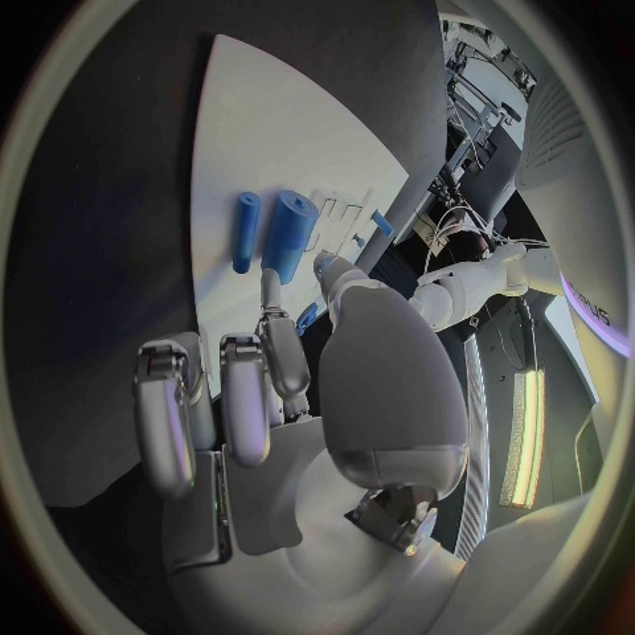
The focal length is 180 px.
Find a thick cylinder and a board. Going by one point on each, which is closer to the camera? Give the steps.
Thick cylinder: pixel (289, 236), depth ≈ 12.3 cm
Board: pixel (253, 132), depth ≈ 7.7 cm
Compare the depths: 7.7 < 12.3
Answer: board
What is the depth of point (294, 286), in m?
0.26
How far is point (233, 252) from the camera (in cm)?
12.1
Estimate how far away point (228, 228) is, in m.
0.11
